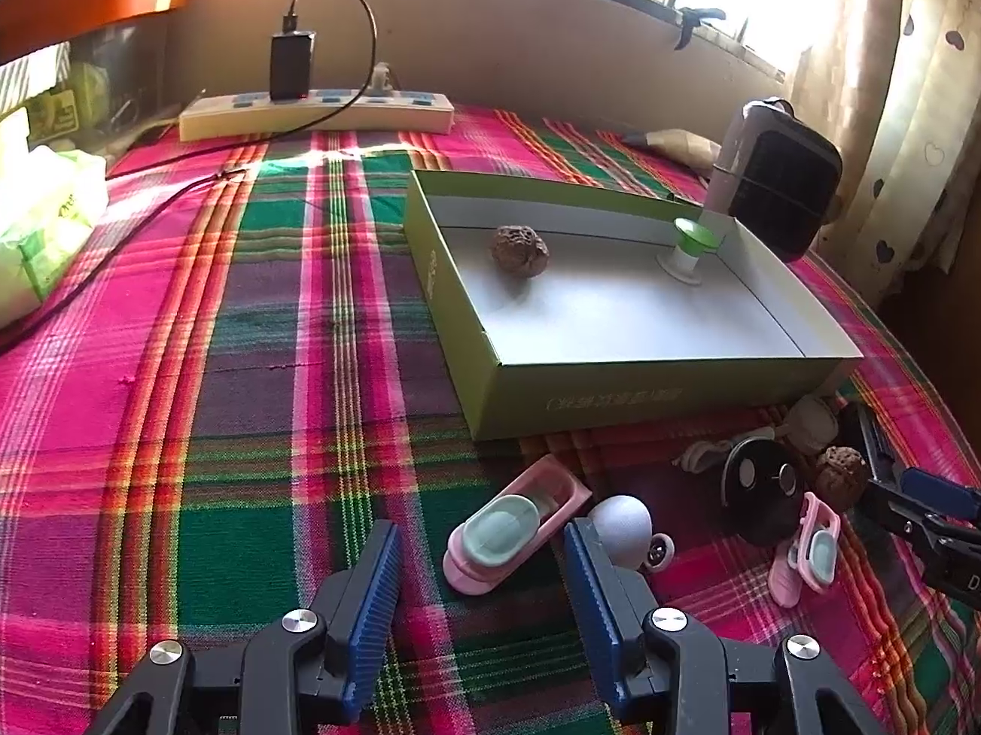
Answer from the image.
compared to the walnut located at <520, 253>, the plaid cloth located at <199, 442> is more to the left in this shot.
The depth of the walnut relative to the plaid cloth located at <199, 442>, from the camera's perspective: farther.
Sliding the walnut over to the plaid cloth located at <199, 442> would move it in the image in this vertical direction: down.
